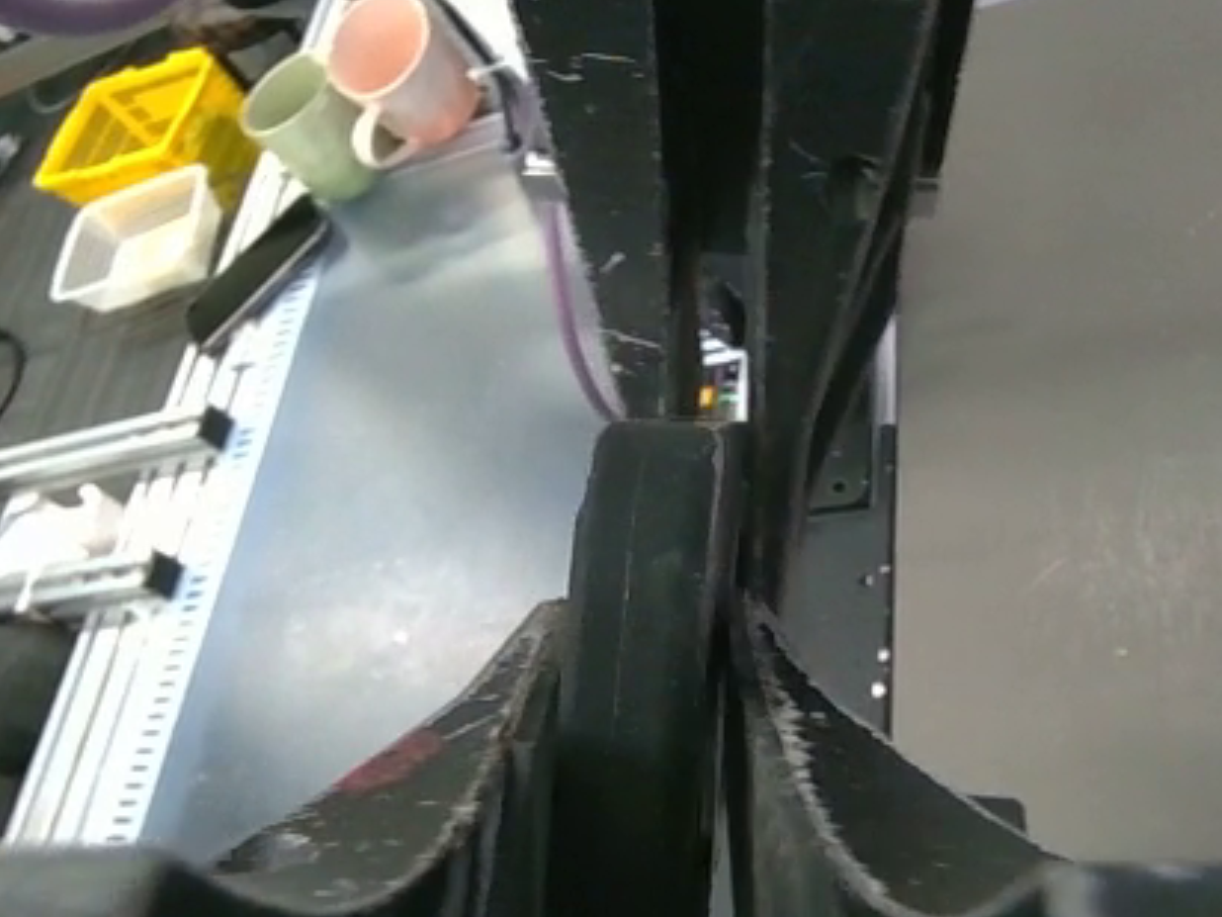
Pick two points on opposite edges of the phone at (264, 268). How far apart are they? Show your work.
True size ≈ 14.2 cm
Opposite edges: (192, 337), (321, 214)
Size in pixels = sqrt((321 - 192)^2 + (337 - 214)^2) = 178 px
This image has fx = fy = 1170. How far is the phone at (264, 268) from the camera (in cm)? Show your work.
Depth = focal length * true size / size in pixels = 1170 * 14.2 / 178 = 93.3 cm
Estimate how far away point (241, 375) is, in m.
0.89
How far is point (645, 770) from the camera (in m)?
0.12
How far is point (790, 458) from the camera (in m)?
0.18
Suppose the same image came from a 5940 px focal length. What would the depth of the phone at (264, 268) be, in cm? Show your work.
Depth = focal length * true size / size in pixels = 5940 * 14.2 / 178 = 473.9 cm
